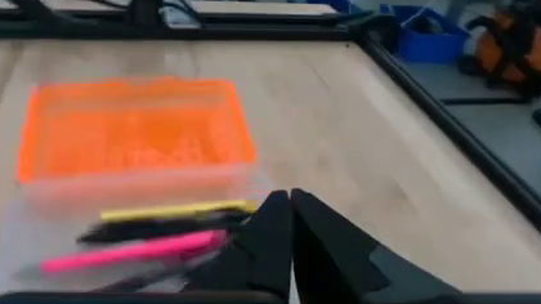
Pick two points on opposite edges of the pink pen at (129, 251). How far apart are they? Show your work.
Real size ≈ 13.7 cm
Endpoints: (41, 265), (223, 238)
Size in the image = sqrt((223 - 41)^2 + (265 - 238)^2) = 184 px
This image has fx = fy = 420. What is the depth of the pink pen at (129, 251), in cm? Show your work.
Distance = focal length * real size / size in the image = 420 * 13.7 / 184 = 31.3 cm
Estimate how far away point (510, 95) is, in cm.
257.5
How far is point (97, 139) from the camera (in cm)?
43.5
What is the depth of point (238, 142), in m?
0.428
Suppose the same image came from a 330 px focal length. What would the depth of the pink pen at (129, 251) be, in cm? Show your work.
Distance = focal length * real size / size in the image = 330 * 13.7 / 184 = 24.6 cm
